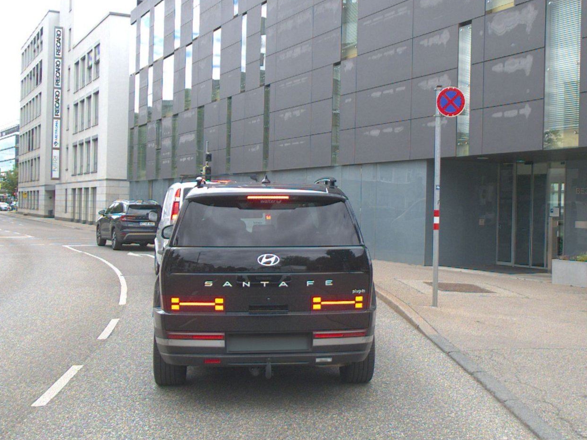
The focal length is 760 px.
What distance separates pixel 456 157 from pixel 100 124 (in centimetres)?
4162

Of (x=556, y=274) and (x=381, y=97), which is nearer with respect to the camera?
(x=556, y=274)

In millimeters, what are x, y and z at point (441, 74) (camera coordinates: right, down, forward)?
(3870, -3619, 19890)

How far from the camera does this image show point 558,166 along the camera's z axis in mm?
20586

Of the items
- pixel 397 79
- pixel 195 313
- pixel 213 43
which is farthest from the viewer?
pixel 213 43

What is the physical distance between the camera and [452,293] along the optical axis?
12783 mm

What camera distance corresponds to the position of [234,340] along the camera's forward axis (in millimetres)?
5753

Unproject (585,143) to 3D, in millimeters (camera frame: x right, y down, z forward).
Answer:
(5986, -1499, 15605)

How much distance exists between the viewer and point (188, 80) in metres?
39.3

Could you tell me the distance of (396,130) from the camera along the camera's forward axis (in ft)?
71.2

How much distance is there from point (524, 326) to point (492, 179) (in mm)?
12483

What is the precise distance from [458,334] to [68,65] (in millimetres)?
66421

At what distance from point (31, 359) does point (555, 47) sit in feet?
42.6

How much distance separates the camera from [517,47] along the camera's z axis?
17325 millimetres

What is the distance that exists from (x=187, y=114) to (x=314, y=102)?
45.4 feet

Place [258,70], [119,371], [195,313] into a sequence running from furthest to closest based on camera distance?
[258,70], [119,371], [195,313]

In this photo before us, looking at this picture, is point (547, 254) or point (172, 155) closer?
point (547, 254)

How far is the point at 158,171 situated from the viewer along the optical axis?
43.6 metres

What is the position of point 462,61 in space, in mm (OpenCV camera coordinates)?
(4264, -3823, 19249)

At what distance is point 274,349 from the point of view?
5.90 meters

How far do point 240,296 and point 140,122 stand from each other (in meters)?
42.5

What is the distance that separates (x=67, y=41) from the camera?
70.2 m

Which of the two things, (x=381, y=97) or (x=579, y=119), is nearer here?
(x=579, y=119)
